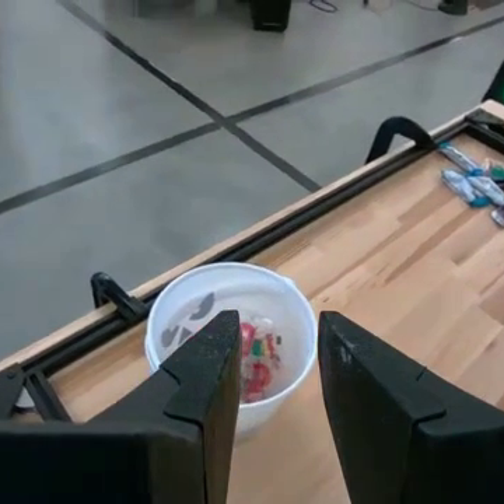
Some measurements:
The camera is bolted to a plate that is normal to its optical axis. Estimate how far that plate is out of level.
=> 43 degrees
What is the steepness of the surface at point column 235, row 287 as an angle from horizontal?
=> 81 degrees
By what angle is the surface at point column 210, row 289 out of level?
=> 80 degrees
